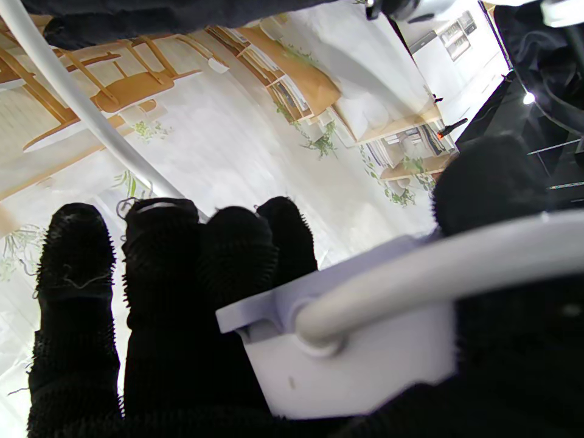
Tell me the distance between the camera and the spot at (162, 93). Tell me briefly. It's 26.4 inches away.
The spot at (375, 185) vs the spot at (127, 201), which is nearer the lens? Tell me briefly. The spot at (127, 201), I think.
What's the z-distance of the spot at (496, 58) from the camera? Tell me briefly. It's 122.5 inches away.
Which is the more distant of the spot at (301, 56) and the spot at (128, 177)? Tell me briefly. Probably the spot at (301, 56).
Tell me the distance from the viewpoint to the spot at (324, 103). Tell me briefly. Looks like 38.2 inches.
From the spot at (324, 103), how far is the spot at (375, 185)? Tell me briefly. I get 11.0 inches.
